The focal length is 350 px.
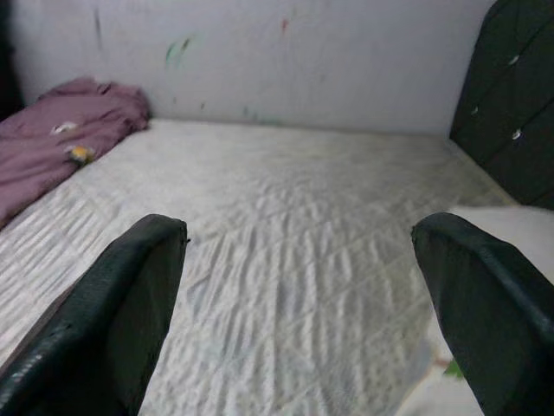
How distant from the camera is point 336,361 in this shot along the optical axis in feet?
1.77

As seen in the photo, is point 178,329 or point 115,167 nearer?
point 178,329

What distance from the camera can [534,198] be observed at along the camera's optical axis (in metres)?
0.91

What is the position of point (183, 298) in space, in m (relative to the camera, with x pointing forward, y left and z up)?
(0.635, 0.168, -0.164)

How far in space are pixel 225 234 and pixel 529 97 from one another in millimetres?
898

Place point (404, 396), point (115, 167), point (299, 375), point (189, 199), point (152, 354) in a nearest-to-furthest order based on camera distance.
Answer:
point (152, 354), point (404, 396), point (299, 375), point (189, 199), point (115, 167)

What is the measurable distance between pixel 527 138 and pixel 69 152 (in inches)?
51.87

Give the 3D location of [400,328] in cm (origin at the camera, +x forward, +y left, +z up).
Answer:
(60.0, -21.1, -20.5)

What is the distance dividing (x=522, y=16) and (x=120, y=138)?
131.9cm

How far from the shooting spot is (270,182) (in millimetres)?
1027

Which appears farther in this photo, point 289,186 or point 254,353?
point 289,186

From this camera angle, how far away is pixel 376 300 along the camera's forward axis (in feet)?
2.13

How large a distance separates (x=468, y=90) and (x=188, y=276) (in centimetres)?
117.3

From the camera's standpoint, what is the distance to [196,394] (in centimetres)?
48.8

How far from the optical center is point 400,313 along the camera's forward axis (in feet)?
2.06

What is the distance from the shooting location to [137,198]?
927 mm

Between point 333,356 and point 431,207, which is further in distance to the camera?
point 431,207

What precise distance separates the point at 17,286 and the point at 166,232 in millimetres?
744

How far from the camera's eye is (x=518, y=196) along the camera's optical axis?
38.11 inches

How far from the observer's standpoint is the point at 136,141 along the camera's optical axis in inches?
49.39

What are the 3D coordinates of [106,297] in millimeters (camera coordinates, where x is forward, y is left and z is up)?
(61, 29, -15)

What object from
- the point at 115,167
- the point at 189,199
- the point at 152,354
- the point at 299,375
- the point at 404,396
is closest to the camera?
the point at 152,354

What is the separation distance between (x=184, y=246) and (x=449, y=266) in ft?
0.23
